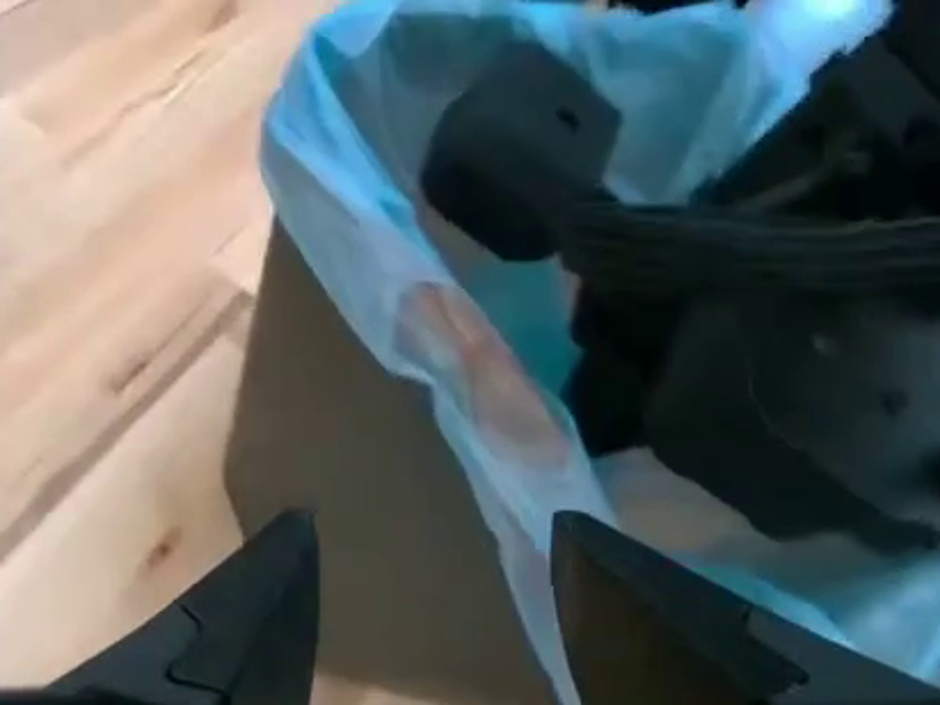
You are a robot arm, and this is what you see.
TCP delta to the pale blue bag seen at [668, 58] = Right 81 millimetres; up 83 millimetres; forward 159 millimetres
